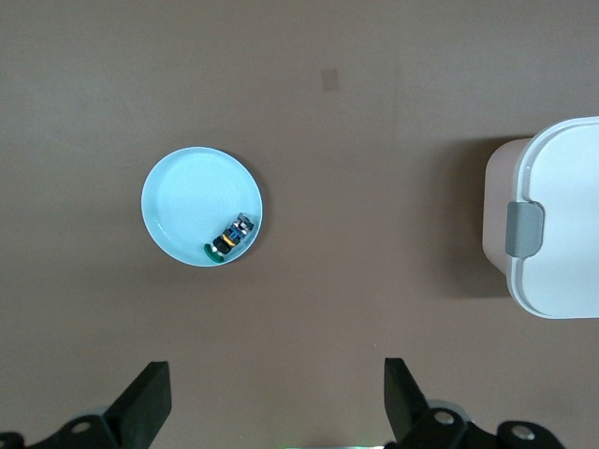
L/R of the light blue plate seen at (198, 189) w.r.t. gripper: Left
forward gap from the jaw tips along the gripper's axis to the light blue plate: 40.7 cm
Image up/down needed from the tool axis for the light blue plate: Up
